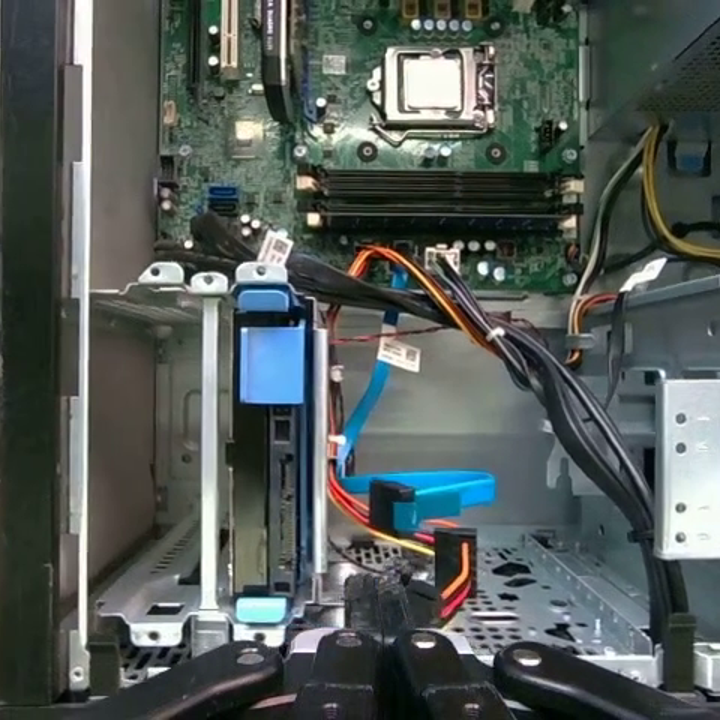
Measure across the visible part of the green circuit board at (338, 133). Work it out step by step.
Physical size ≈ 24.3 cm
Edge pixels: (161, 133), (578, 133)
Size in the image = 578 - 161 = 417 px
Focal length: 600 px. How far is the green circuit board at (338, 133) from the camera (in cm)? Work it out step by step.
Depth = focal length * physical size / size in the image = 600 * 24.3 / 417 = 35.0 cm
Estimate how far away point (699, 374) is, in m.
0.23
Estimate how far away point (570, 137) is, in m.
0.35
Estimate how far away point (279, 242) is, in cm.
26.8
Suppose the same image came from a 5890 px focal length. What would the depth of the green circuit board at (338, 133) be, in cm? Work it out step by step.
Depth = focal length * physical size / size in the image = 5890 * 24.3 / 417 = 343.2 cm
